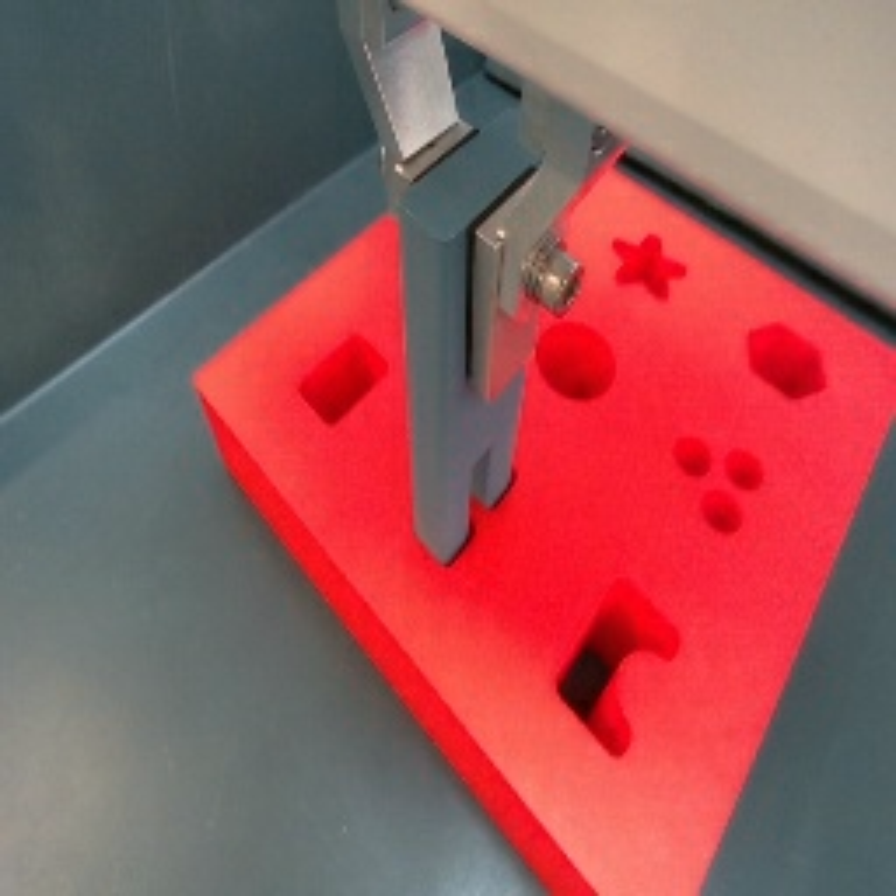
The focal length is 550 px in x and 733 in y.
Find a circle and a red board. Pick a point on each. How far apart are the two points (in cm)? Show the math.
Circle: pixel (575, 362), depth: about 26.5 cm
Red board: pixel (761, 442), depth: about 22.4 cm
Offset across the image: about 7.3 cm
Depth offset = 26.5 - 22.4 = 4.1 cm
Straight-line distance = sqrt(offset across the image^2 + depth offset^2) = sqrt(7.3^2 + 4.1^2) = 8.4 cm
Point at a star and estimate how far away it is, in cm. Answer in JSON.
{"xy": [645, 264], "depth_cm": 28.7}
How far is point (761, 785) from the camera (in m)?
0.21
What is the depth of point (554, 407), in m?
0.23
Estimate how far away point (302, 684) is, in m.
0.23
